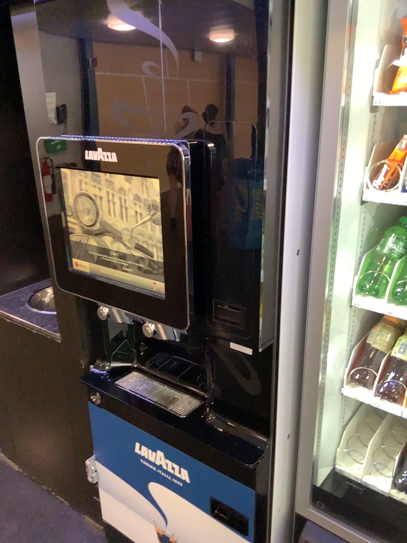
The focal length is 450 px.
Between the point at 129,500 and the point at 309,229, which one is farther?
the point at 129,500

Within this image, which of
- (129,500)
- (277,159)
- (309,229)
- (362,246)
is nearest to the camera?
(277,159)

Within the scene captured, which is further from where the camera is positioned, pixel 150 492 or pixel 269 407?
pixel 150 492

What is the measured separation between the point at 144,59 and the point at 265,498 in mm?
1140

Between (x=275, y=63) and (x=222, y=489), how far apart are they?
1.03 meters

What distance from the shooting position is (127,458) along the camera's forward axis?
143cm

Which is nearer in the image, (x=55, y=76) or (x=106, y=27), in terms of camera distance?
(x=106, y=27)

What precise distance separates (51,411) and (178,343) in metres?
0.85

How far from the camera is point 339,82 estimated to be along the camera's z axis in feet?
2.86

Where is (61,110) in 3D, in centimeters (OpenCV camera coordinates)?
(-36, -40, 116)

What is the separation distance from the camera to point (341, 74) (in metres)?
0.87

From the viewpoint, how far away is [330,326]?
1.16 metres

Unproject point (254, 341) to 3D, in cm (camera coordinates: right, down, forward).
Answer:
(12, 17, 101)

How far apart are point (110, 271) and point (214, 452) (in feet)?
1.74

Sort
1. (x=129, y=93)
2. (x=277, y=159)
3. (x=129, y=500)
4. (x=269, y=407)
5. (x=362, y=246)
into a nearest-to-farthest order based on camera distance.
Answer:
(x=277, y=159) → (x=129, y=93) → (x=269, y=407) → (x=362, y=246) → (x=129, y=500)

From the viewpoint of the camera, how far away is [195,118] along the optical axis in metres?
0.91

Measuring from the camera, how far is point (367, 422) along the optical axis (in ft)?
4.85

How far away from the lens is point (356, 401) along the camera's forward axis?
1321mm

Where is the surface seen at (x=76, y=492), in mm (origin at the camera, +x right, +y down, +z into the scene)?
(-514, 921, 1838)

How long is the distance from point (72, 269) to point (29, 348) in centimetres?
63

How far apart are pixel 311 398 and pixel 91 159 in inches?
31.0

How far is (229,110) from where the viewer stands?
2.82 ft

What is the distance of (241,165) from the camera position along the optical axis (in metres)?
0.88
